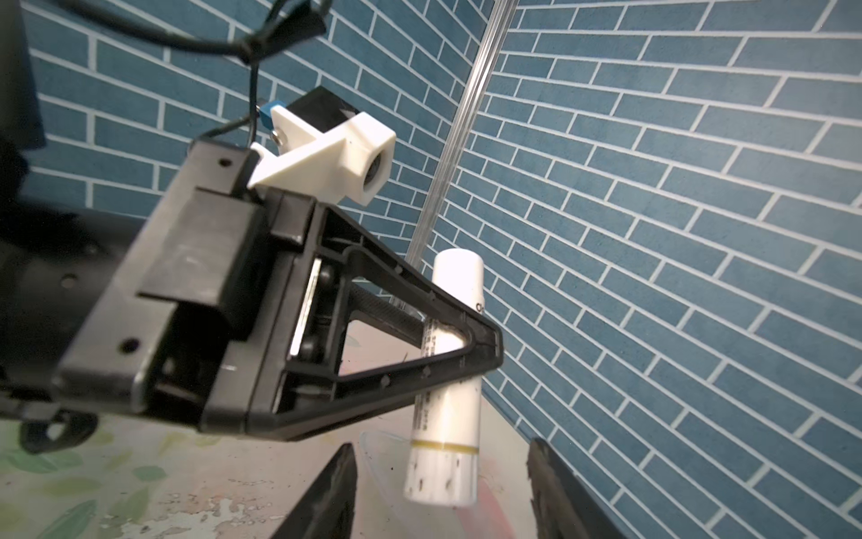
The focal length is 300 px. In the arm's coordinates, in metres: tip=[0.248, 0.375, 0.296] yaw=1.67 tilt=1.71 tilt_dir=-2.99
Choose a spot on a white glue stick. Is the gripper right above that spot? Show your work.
White glue stick: at (455, 410)
Going straight down, the gripper lands at: (427, 472)
Error right in the picture ≈ 0.004 m
Error up in the picture ≈ 0.013 m
Picture right, in the arm's axes = (cos(yaw), sin(yaw)) = (cos(1.67), sin(1.67)) = (-0.099, 0.995)
Picture up, in the arm's axes = (-sin(yaw), cos(yaw)) = (-0.995, -0.099)
Move = error right × picture right + error up × picture up = 0.004 × (-0.099, 0.995) + 0.013 × (-0.995, -0.099) = (-0.013, 0.003) m
Target = tip + move = (0.248, 0.375) + (-0.013, 0.003) = (0.235, 0.378) m
Distance to move = √((-0.013)² + 0.003²) = 0.013 m
Lined up (within 0.02 m)? 0.013 < 0.02, so yes
